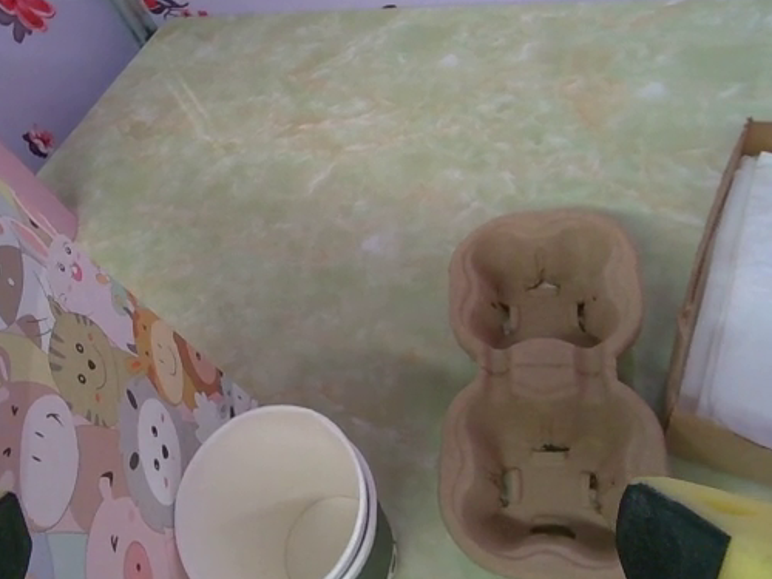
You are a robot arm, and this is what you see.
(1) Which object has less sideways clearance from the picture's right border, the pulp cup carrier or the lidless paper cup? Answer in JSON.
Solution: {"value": "the pulp cup carrier"}
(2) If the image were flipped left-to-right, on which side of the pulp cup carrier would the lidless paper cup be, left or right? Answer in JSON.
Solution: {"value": "right"}
